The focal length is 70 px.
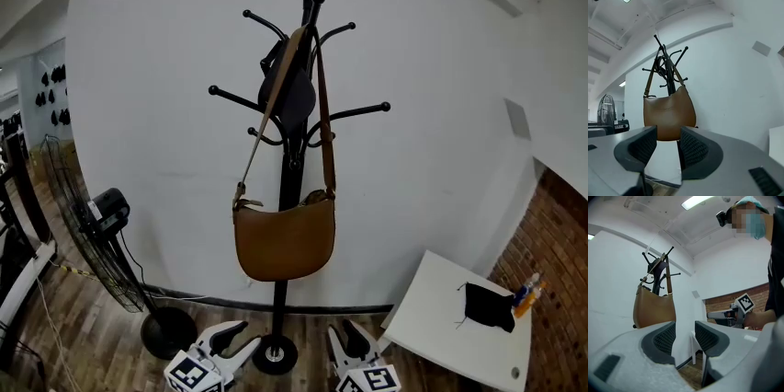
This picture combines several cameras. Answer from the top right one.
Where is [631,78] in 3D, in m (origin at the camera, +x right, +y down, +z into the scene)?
(-1.074, -0.383, 1.133)

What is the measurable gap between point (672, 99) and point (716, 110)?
0.575m

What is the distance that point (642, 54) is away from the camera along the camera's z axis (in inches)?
42.21

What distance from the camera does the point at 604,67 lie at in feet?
5.829

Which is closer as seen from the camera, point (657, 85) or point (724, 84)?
point (724, 84)

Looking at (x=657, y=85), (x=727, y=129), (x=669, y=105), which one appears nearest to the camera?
(x=669, y=105)

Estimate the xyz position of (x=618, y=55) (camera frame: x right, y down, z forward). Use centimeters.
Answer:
(-211.7, -137.8, 142.5)

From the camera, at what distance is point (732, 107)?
0.721m

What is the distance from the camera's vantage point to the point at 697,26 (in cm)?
85.3

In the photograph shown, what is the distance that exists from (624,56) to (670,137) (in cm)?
228.9

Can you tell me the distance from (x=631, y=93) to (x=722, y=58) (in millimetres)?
1530

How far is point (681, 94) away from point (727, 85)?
62.6 cm

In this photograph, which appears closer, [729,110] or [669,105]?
[669,105]

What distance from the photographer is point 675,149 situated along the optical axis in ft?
2.505

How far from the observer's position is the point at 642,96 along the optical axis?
1.002m

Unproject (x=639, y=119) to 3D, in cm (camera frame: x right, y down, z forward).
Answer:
(-71.8, 37.2, 96.9)

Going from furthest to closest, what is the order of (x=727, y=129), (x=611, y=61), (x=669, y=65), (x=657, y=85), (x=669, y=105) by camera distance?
1. (x=611, y=61)
2. (x=657, y=85)
3. (x=727, y=129)
4. (x=669, y=65)
5. (x=669, y=105)

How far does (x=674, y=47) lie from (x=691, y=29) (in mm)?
417

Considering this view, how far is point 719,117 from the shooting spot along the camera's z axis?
741mm

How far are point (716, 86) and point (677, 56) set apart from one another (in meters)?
0.660

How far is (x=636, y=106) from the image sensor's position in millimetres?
1010

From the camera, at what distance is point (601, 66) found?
1.672m

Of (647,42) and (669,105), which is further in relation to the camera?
(647,42)
